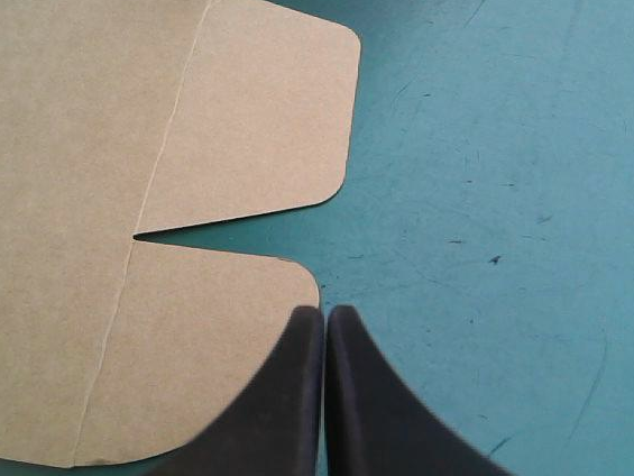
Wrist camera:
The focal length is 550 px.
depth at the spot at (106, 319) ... 252 millimeters
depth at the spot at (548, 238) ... 260 millimeters
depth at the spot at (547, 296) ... 248 millimeters
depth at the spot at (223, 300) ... 253 millimeters
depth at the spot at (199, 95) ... 306 millimeters
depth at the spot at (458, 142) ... 285 millimeters
